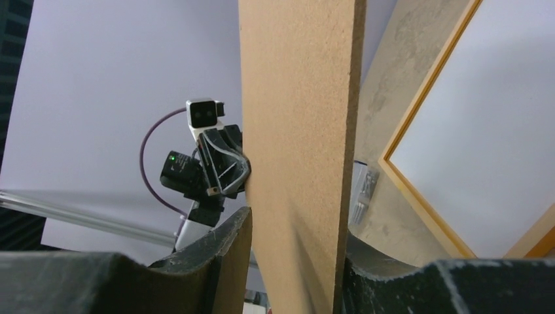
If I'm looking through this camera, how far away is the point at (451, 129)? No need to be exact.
Roughly 44 centimeters.
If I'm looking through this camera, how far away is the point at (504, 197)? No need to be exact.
Roughly 33 centimeters.
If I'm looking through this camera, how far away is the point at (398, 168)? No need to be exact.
Roughly 55 centimeters.
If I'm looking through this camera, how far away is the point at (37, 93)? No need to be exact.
Roughly 82 centimeters.
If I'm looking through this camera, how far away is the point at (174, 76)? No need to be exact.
Roughly 82 centimeters.
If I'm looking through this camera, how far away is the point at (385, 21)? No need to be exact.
Roughly 82 centimeters.
